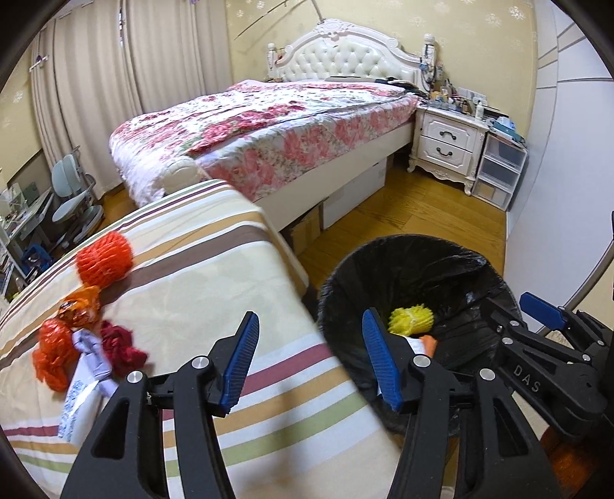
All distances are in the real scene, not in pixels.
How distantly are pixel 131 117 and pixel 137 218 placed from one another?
8.398ft

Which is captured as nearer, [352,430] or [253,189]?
[352,430]

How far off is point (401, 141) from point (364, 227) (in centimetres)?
72.8

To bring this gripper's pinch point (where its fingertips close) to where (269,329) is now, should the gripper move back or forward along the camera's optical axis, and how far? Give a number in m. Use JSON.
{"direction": "forward", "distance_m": 0.031}

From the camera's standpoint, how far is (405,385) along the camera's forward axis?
6.6 cm

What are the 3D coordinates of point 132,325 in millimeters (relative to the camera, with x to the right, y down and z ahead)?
(-158, 60, 159)

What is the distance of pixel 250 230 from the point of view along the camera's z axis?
242mm

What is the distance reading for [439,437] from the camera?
0.041 metres

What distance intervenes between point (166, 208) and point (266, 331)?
0.259m

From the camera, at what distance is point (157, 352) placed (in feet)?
0.473

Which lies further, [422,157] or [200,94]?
[200,94]

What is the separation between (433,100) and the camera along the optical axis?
1.286 metres

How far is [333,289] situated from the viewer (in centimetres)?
26.9

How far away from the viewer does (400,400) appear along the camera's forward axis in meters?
0.060

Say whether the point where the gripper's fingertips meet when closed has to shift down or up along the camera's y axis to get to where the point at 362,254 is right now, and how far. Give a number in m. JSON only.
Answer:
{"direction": "up", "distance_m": 0.039}

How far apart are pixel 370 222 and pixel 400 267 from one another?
930mm

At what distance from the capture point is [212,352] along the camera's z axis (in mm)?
82

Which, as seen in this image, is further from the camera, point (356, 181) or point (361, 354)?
point (356, 181)

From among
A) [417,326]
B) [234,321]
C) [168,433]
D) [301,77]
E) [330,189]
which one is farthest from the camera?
[301,77]

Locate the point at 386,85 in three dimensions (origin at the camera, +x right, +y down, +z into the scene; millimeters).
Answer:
(524, -1188, 1231)

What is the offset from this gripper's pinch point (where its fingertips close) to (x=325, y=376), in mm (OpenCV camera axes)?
(10, 40, 6)

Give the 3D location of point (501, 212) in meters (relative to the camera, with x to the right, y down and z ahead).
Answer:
(1.398, -0.338, 1.277)

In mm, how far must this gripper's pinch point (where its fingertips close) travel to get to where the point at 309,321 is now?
41

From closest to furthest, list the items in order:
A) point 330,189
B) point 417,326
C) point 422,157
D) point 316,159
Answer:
point 417,326
point 316,159
point 330,189
point 422,157

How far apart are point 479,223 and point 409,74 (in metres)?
1.337

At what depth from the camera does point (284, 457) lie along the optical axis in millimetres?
98
